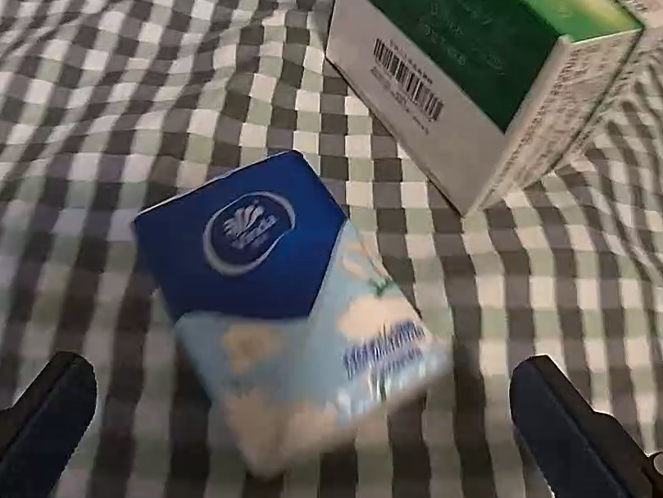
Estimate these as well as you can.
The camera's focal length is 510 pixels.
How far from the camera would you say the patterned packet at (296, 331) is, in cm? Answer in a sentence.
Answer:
The z-distance from the camera to the patterned packet at (296, 331) is 11.1 centimeters.
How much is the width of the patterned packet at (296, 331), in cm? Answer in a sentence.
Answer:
The real width of the patterned packet at (296, 331) is roughly 5.0 centimeters.
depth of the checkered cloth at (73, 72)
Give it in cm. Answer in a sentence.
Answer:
Seen from the camera, the checkered cloth at (73, 72) lies at a depth of 18.3 centimeters.
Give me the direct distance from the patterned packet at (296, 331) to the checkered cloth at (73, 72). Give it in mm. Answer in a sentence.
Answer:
The straight-line distance between the patterned packet at (296, 331) and the checkered cloth at (73, 72) is 142 millimeters.
